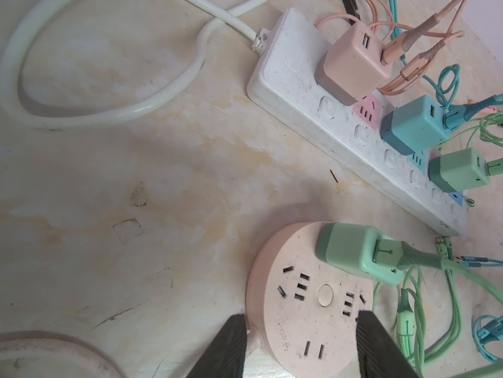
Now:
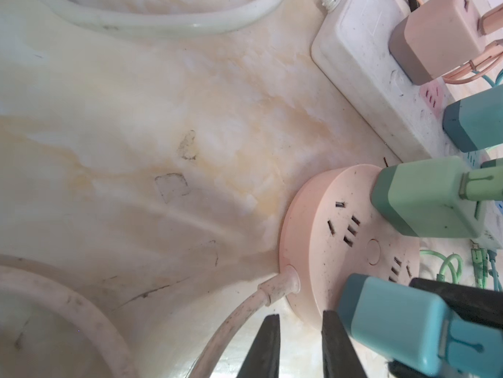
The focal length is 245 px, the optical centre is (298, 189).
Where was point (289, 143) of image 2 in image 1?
[232, 176]
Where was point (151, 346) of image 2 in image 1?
[121, 356]
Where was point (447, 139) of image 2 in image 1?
[387, 146]
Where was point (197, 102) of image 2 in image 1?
[143, 158]
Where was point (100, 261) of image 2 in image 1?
[73, 297]
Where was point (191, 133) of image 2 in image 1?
[140, 185]
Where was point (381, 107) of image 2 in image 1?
[315, 131]
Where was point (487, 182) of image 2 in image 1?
moved
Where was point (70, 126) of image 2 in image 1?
[39, 199]
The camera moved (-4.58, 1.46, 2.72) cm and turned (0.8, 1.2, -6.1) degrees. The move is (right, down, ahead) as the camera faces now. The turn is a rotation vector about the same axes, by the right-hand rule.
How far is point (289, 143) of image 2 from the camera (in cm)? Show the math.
Same point in image 1: (232, 176)
Lens distortion: small
Without the rotation = (232, 176) rotated by (-0.8, -1.2, 6.1) degrees = (228, 172)
Parallax in x = 228 − 289 = -61 px
Pixels from centre = 228 − 298 = -70 px
Depth = (focal length × move right − pixels from centre × move ahead) / parallax = (245 × (-4.58) − (-70) × 2.72) / (-61) = (-1122.1 − (-190.4)) / (-61) = -931.7 / (-61) = 15.3 cm
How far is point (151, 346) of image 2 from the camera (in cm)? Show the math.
Same point in image 1: (121, 356)
Lens distortion: small, but non-square pixels can throw off triangulation
Depth by eye ≈ 10.2 cm
